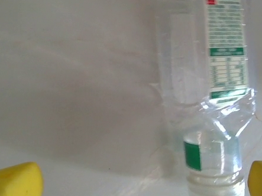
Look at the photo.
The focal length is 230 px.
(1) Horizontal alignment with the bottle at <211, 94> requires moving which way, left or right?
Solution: right
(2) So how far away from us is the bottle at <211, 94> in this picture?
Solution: 13.9 cm
